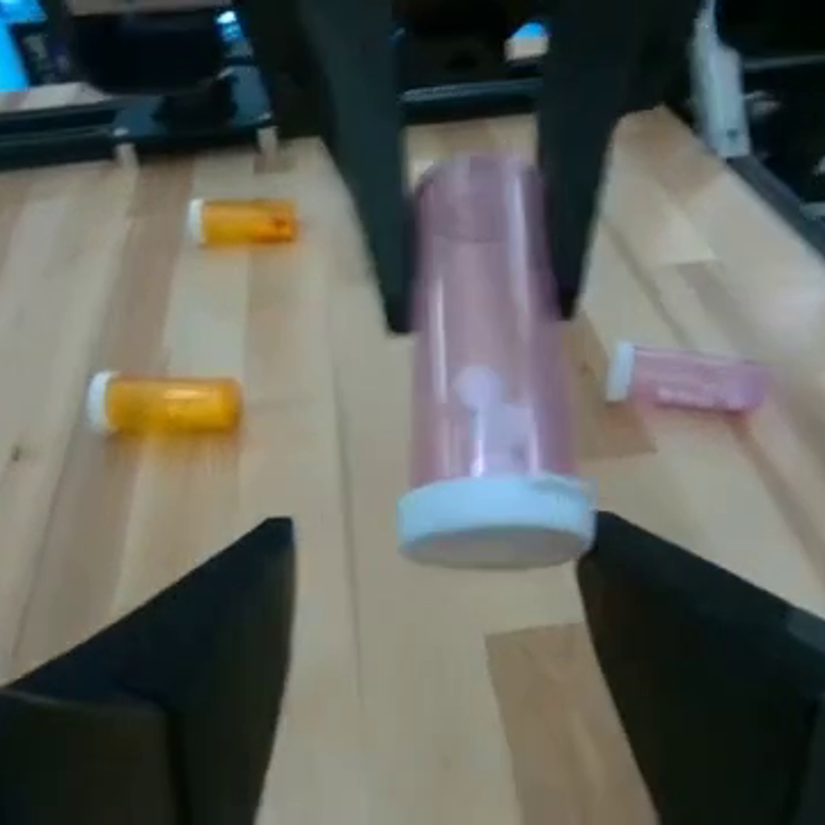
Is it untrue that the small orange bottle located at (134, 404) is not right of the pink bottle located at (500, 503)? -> No
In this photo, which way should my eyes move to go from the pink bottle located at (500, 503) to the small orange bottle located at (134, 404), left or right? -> Left
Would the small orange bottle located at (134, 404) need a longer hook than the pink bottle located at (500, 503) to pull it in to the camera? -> Yes
